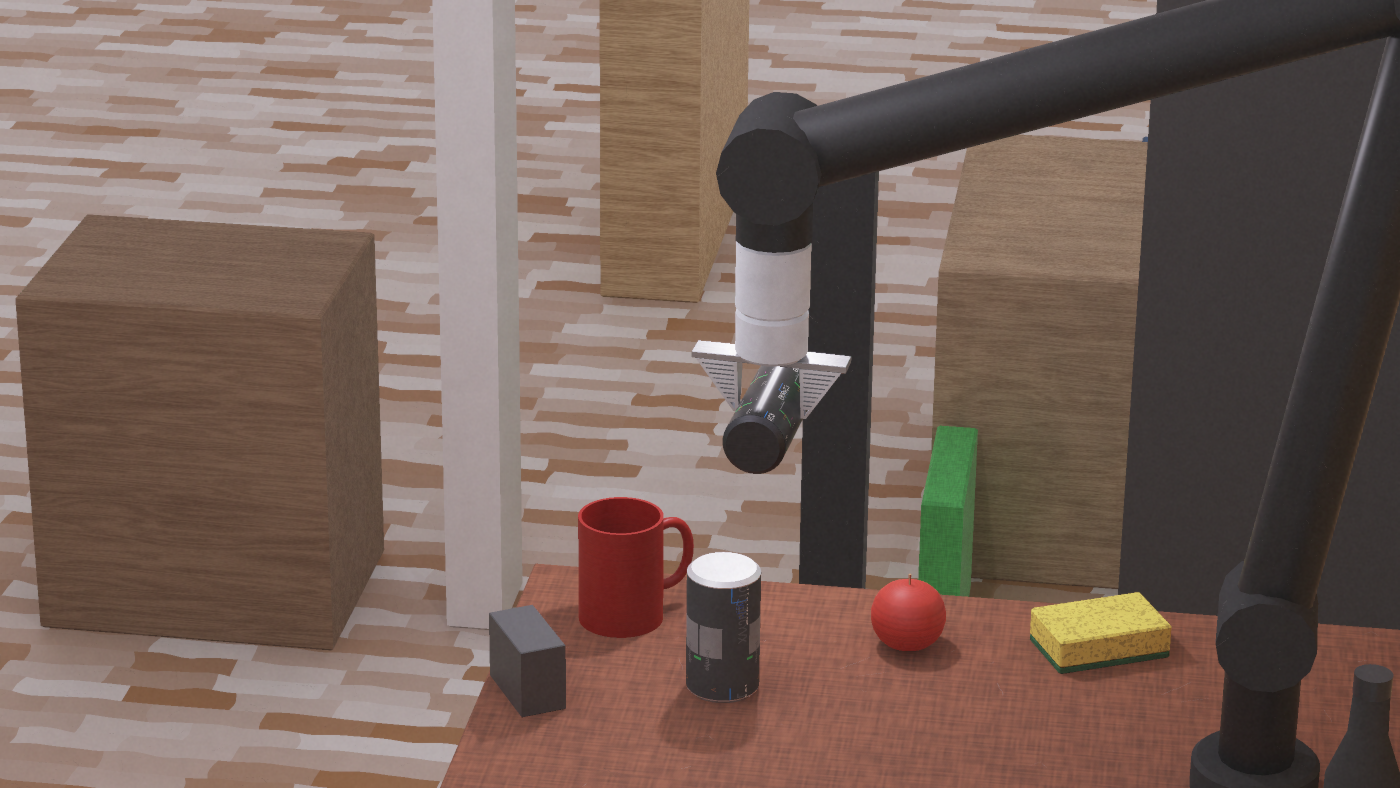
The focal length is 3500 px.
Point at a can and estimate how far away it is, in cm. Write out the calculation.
Location: (723, 627)
Opposite edges: (723, 552), (723, 702)
Apparent span = 702 − 552 = 150 px
True span ≈ 13.4 cm
Distance from the camera = focal length × true span / apparent span = 3500 × 13.4 / 150 = 312.7 cm
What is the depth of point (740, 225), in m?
2.84
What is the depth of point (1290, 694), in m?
2.93
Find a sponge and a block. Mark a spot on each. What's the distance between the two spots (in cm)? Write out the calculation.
Sponge: at (1100, 633), depth ≈ 318.6 cm
Block: at (527, 660), depth ≈ 308.0 cm
Offset across the image ≈ 51.7 cm
Depth offset = 318.6 − 308.0 = 10.6 cm
Straight-line distance = √(offset across the image² + depth offset²) = √(51.7² + 10.6²) = 52.8 cm
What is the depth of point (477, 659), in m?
4.54
